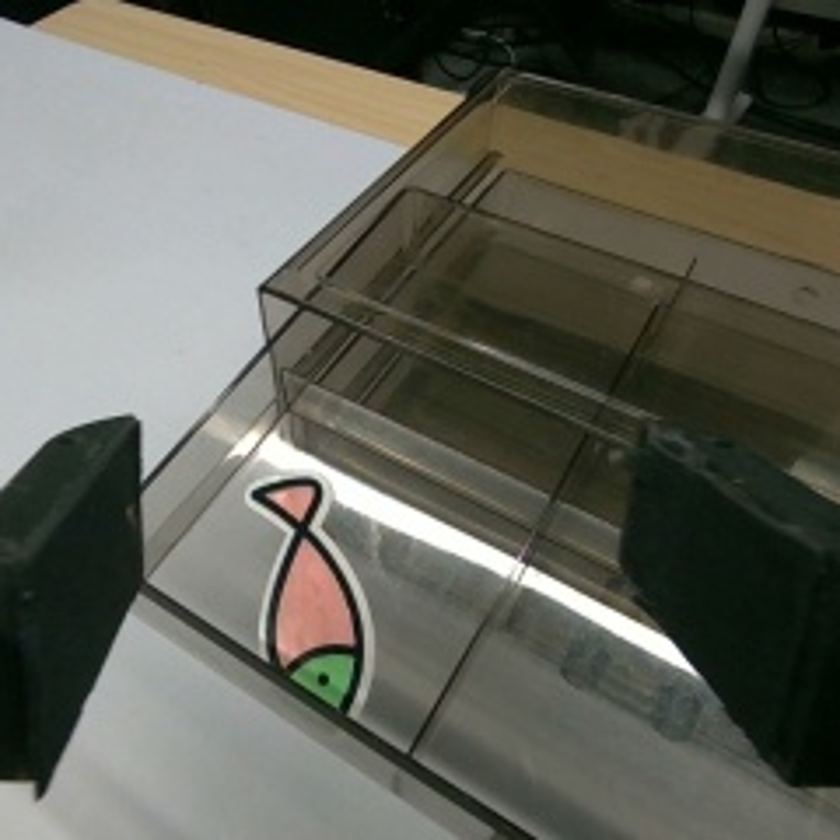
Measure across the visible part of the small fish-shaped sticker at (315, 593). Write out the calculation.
Actual span: about 1.9 cm
Opposite edges: (267, 597), (358, 590)
Span in pixels = sqrt((358 - 267)^2 + (597 - 590)^2) = 91 px
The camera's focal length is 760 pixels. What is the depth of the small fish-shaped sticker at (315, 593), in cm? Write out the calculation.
Depth = focal length * actual span / span in pixels = 760 * 1.9 / 91 = 15.9 cm
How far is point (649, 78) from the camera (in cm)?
154.7
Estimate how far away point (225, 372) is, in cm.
30.7
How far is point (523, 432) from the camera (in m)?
0.171
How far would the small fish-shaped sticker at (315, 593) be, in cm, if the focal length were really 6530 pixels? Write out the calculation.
Depth = focal length * actual span / span in pixels = 6530 * 1.9 / 91 = 136.3 cm
